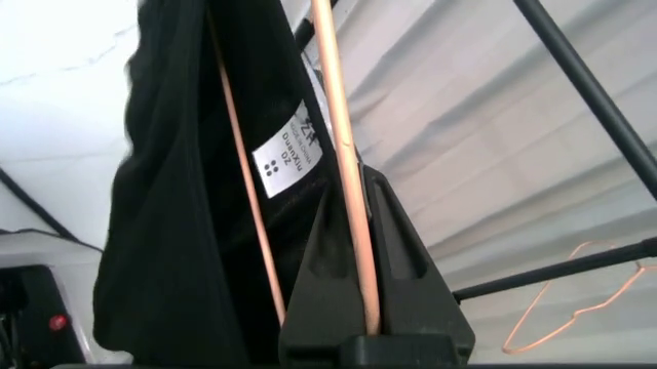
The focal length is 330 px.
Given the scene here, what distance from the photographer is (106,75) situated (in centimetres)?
124.1

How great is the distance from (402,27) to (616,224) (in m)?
1.089

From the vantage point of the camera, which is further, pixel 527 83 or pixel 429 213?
pixel 429 213

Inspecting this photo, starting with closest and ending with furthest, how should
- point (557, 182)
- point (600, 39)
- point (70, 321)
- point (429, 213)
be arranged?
point (70, 321) → point (600, 39) → point (557, 182) → point (429, 213)

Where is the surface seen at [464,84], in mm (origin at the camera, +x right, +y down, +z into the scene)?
(556, -410, 1332)

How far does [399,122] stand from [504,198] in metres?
0.586

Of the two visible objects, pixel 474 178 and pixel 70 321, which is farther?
pixel 474 178

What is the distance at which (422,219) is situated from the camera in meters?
1.622

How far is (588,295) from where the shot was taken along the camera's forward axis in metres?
1.133

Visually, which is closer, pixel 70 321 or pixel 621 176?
pixel 70 321

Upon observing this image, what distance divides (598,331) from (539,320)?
0.182 m

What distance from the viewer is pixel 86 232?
99.0 centimetres

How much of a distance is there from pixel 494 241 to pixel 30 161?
160.7cm

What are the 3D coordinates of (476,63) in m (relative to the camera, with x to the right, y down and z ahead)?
(0.582, -0.478, 1.279)

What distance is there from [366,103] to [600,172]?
102.2 centimetres

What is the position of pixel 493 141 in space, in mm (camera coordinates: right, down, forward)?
(657, -176, 1305)

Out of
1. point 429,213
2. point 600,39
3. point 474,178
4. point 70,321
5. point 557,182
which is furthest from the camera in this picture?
point 429,213

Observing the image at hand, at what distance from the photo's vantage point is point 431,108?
146.3 centimetres

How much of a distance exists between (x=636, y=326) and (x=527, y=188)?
0.532 meters

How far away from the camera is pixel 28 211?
935 mm

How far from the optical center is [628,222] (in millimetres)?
1013

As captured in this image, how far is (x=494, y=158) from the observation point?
1.316 metres

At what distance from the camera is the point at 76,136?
109.1 cm
